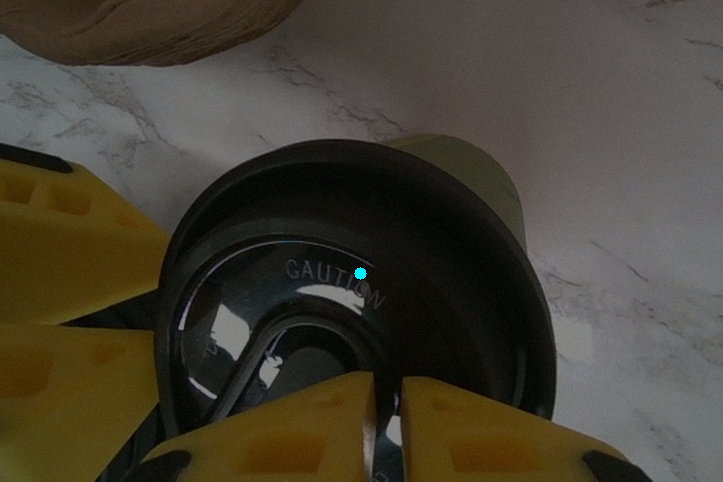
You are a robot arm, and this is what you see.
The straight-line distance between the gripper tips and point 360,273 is 24 mm.
